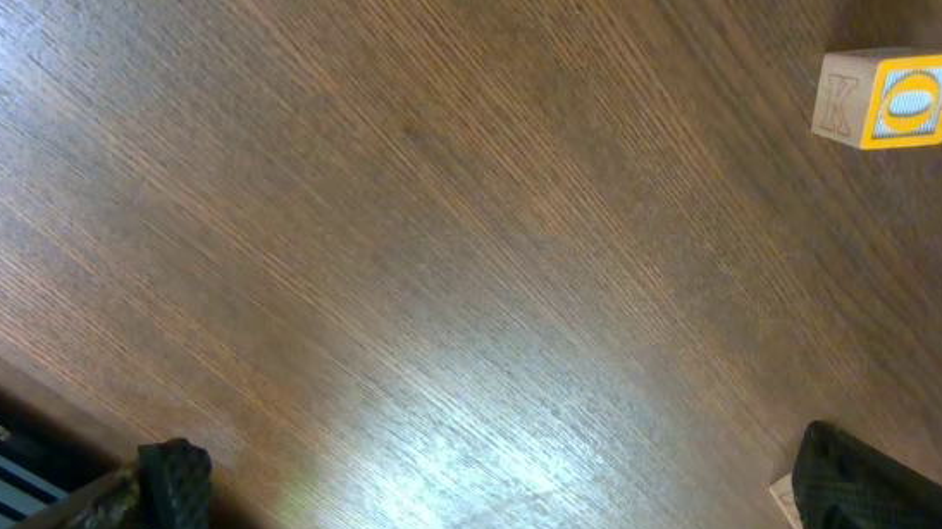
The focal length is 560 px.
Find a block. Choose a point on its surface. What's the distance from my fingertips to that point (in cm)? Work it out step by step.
Where the fingertips would meet: at (479, 468), depth ≈ 9.5 cm
Block: at (887, 90), depth ≈ 18.7 cm
Forward = object depth - fingertip depth = 18.7 - 9.5 = 9.2 cm
Right of the fingertips ≈ 13.7 cm
Down from the fingertips ≈ -9.4 cm
Distance = √(forward² + right² + down²) = √(9.2² + 13.7² + (-9.4)²) = 19.0 cm
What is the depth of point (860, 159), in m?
0.23
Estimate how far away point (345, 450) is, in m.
0.28
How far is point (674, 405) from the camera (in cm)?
27.9
